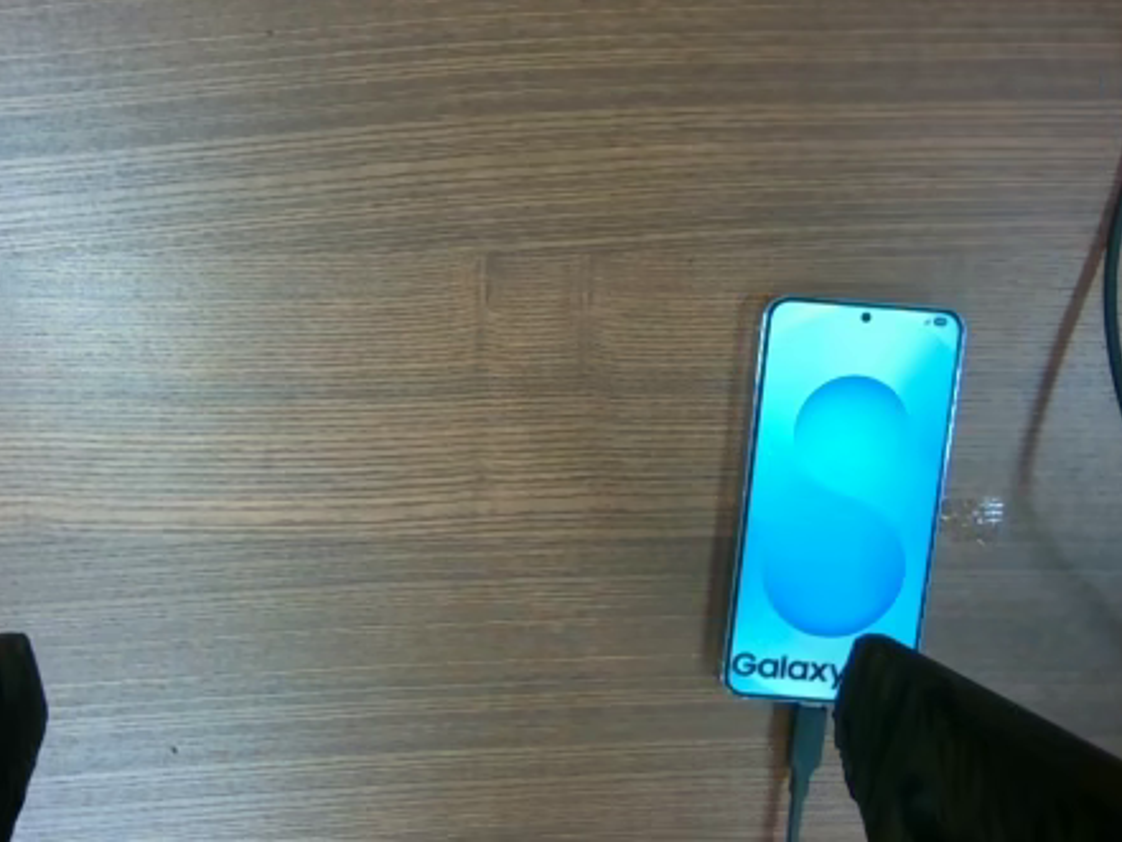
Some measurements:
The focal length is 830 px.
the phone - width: 7.0 centimetres.
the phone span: 14.4 centimetres.
